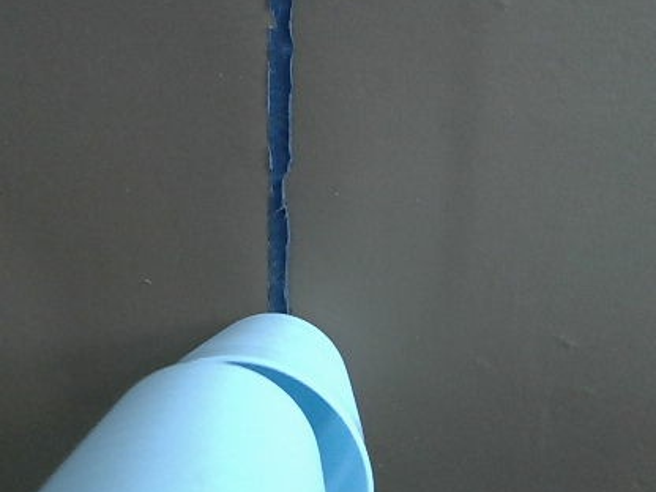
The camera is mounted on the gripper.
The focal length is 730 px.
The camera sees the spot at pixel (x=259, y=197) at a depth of 28 centimeters.
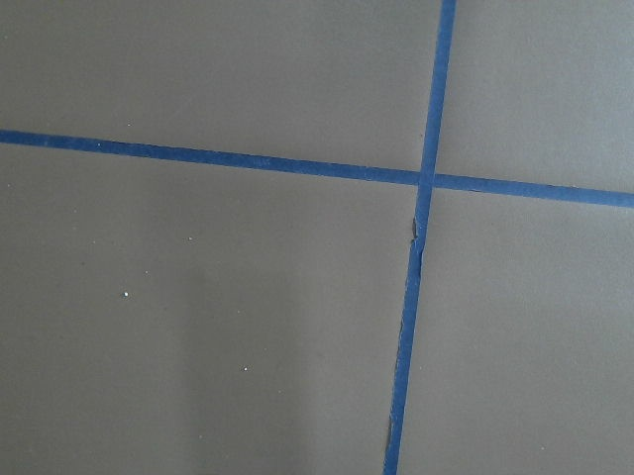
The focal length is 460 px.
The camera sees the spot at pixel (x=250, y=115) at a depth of 34 centimeters.
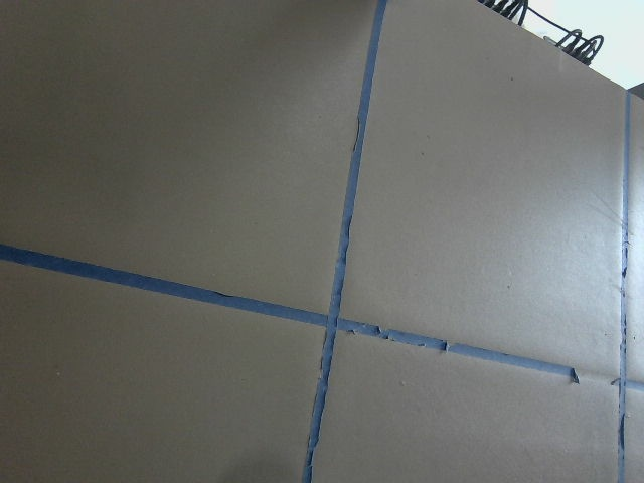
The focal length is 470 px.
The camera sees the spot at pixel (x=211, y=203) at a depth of 39 centimeters.
